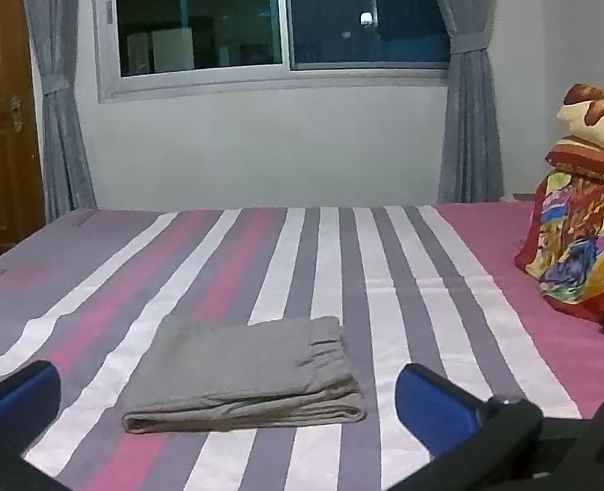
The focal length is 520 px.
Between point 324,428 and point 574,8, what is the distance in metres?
1.89

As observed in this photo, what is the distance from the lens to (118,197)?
2.11 meters

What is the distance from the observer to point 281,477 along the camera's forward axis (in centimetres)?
49.5

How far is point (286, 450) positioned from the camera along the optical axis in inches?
21.10

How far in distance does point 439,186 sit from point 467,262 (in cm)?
114.6

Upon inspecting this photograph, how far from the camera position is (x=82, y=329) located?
2.601 ft

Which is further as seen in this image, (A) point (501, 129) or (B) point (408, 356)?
(A) point (501, 129)

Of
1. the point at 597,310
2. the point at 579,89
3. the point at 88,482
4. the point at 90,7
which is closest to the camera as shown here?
the point at 88,482

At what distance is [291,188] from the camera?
7.035ft

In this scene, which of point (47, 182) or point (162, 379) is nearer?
point (162, 379)

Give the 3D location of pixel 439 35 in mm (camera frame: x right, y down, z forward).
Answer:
(620, -905, 2047)

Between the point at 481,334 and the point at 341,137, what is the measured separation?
145.8 centimetres

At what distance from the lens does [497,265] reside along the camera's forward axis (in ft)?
3.51

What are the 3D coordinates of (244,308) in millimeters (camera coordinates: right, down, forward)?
(-99, 110, 880)

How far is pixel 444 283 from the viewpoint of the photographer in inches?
38.35

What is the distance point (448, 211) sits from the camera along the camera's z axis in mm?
1476

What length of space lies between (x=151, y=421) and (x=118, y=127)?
5.693 feet

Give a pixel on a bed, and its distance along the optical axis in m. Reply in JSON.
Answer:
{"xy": [488, 260], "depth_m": 1.093}
